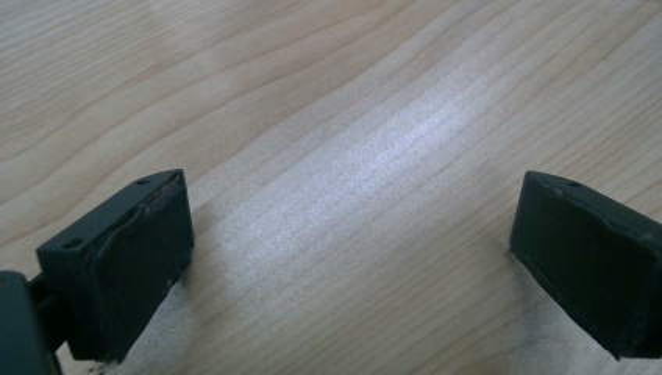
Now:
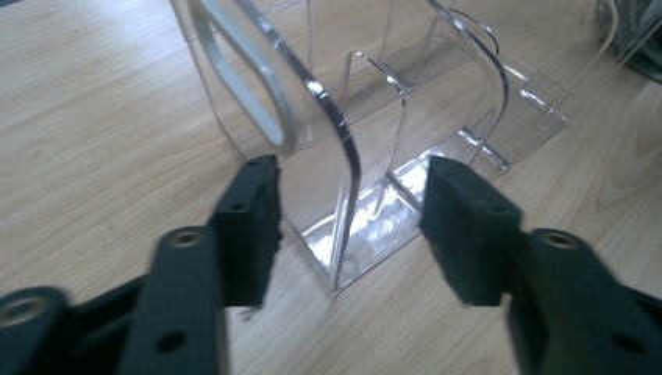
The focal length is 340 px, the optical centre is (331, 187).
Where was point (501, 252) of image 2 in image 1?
on the gripper
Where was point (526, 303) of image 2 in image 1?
on the gripper
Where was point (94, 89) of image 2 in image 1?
out of view
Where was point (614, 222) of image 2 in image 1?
out of view
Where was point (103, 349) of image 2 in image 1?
on the gripper
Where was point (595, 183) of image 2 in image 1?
out of view
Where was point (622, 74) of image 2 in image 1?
out of view
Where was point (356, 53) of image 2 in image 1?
out of view
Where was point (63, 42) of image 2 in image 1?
out of view
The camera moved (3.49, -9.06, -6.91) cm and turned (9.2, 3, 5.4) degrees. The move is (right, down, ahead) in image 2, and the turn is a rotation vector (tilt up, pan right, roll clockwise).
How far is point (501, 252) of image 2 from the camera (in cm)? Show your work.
Same point in image 1: it moves with the camera, so can't triangulate
Estimated depth ≈ 7.8 cm
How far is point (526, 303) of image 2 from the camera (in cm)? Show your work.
Same point in image 1: it moves with the camera, so can't triangulate
Estimated depth ≈ 6.9 cm
